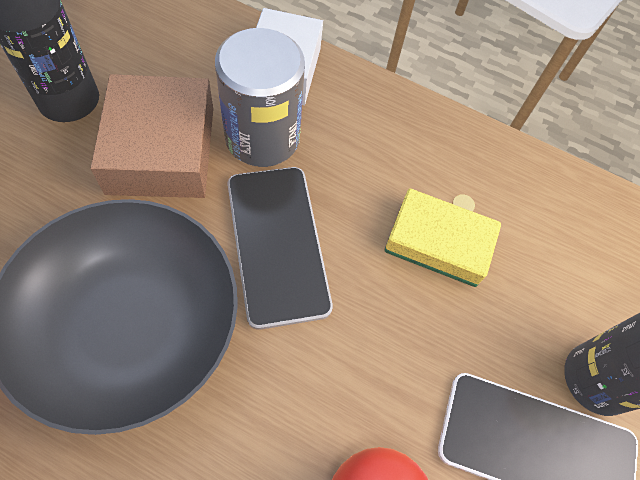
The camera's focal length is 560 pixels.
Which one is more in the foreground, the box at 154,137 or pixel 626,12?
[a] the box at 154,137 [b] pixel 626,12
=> a
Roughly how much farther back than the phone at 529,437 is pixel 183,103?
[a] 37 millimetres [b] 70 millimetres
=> b
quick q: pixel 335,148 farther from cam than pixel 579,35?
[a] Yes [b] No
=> b
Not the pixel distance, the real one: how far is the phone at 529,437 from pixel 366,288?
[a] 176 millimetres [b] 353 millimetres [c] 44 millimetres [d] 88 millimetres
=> a
